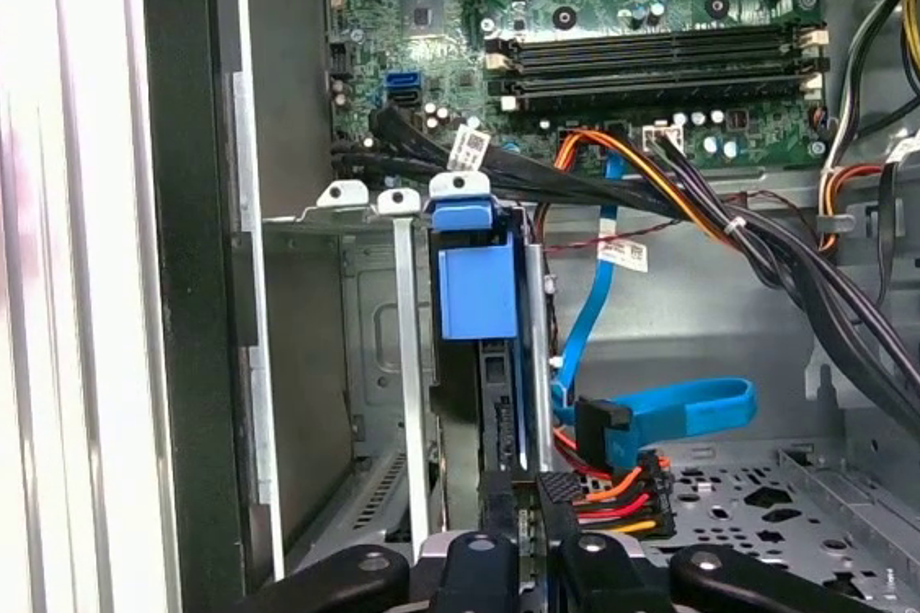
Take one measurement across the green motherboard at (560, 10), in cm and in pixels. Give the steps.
Physical size ≈ 24.5 cm
Edge pixels: (330, 10), (821, 10)
Size in the image = 821 - 330 = 491 px
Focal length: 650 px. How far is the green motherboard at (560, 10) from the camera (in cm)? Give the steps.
Depth = focal length × physical size / size in the image = 650 × 24.5 / 491 = 32.4 cm
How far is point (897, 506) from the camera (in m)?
0.270
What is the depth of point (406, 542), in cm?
23.5
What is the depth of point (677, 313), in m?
0.340
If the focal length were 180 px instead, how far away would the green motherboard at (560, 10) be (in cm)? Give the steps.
Depth = focal length × physical size / size in the image = 180 × 24.5 / 491 = 9.0 cm
